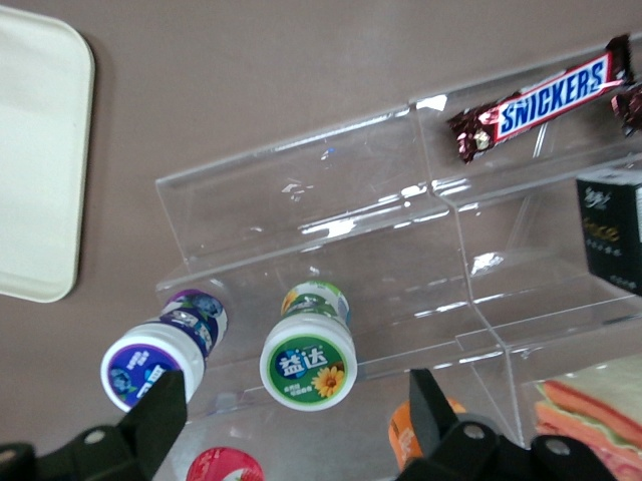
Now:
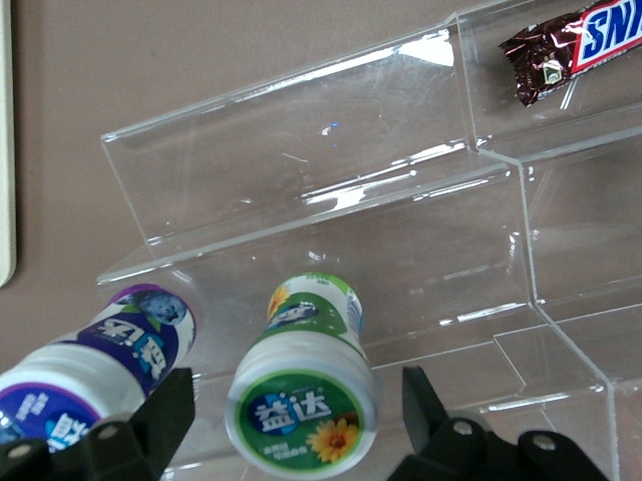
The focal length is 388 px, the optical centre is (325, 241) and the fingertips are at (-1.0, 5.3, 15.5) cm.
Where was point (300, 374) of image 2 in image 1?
[307, 337]
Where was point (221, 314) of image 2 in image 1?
[246, 312]
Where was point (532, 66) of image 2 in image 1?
[468, 137]
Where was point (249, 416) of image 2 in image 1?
[275, 365]
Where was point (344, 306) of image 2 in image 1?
[336, 302]
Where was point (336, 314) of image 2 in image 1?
[330, 306]
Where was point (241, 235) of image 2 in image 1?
[258, 255]
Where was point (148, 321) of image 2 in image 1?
[200, 313]
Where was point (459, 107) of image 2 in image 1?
[421, 162]
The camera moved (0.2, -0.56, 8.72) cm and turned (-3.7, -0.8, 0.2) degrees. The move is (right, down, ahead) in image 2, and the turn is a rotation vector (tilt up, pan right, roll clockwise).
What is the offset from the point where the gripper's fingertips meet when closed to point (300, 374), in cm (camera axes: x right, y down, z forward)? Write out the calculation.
Same point in image 1: (307, 337)
Lens distortion: small
Corrected for the turn = (307, 337) rotated by (3.7, 0.8, -0.2) degrees = (313, 311)
Disparity in y = 311 - 374 = -63 px
Pixels from centre = 311 - 241 = 70 px
Depth = (focal length * move down - pixels from centre * move ahead) / disparity = (388 * (-0.56) - 70 * 8.72) / (-63) = (-217.28 - 610.4) / (-63) = -827.68 / (-63) = 13.1 cm
Right of the camera = (x - centre x) * depth / focal length = (300 - 325) * 13.1 / 388 = -0.8 cm
Down from the camera = (y - centre y) * depth / focal length = (374 - 241) * 13.1 / 388 = 4.5 cm
Offset = (right, down, depth) - fingertips = (-0.8, 4.5, 13.1) - (-1.0, 5.3, 15.5) = (0.2, -0.8, -2.4) cm
Between the fingers? maybe
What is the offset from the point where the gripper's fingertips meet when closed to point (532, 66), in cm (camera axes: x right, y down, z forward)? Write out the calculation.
Same point in image 1: (468, 137)
Lens distortion: small
Corrected for the turn = (468, 137) rotated by (3.7, 0.8, -0.2) degrees = (477, 108)
Disparity in x = 477 - 532 = -55 px
Pixels from centre = 477 - 325 = 152 px
Depth = (focal length * move right - pixels from centre * move ahead) / disparity = (388 * 0.2 - 152 * 8.72) / (-55) = (77.6 - 1325.44) / (-55) = -1247.84 / (-55) = 22.7 cm
Right of the camera ~ 12.3 cm
Down from the camera ~ -10.4 cm
Offset = (right, down, depth) - fingertips = (12.3, -10.4, 22.7) - (-1.0, 5.3, 15.5) = (13.3, -15.7, 7.2) cm
Between the fingers? no
